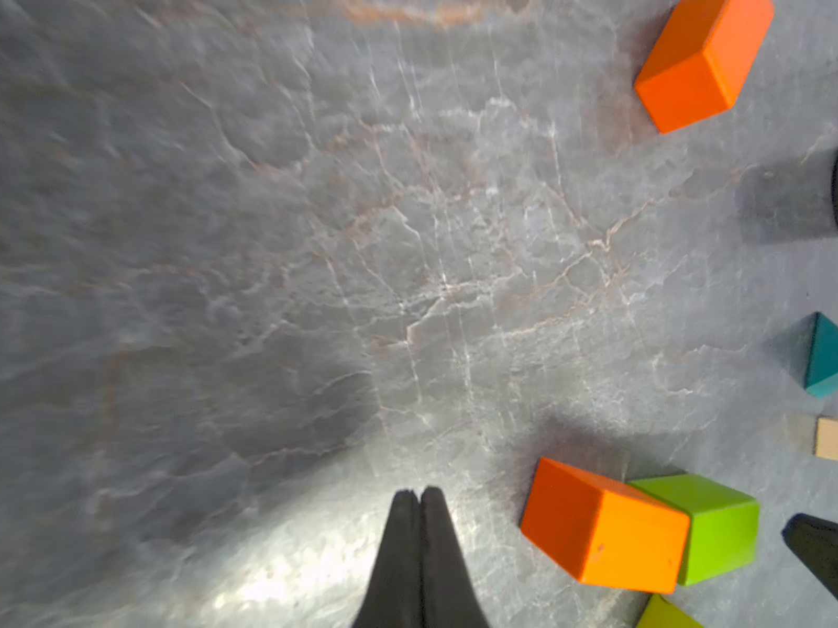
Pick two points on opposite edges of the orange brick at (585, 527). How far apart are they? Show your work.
Actual span ≈ 6.4 cm
Endpoints: (526, 508), (681, 559)
Span in the image = √((681 - 526)² + (559 - 508)²) = 163 px
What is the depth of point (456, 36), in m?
0.122
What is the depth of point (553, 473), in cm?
13.7
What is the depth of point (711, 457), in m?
0.206
